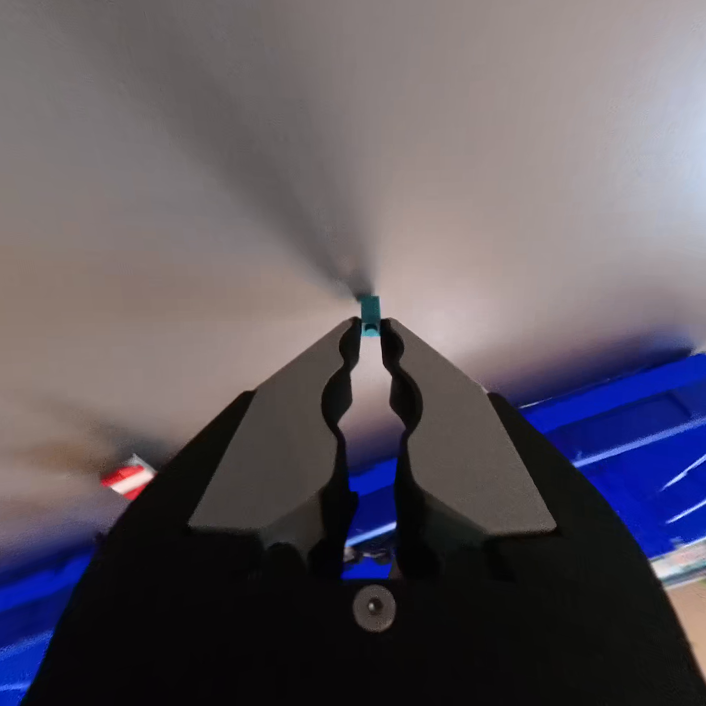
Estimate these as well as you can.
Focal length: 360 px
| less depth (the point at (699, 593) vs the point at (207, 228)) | The point at (207, 228). |
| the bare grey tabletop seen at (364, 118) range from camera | 107 mm. |
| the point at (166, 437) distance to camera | 199 mm. |
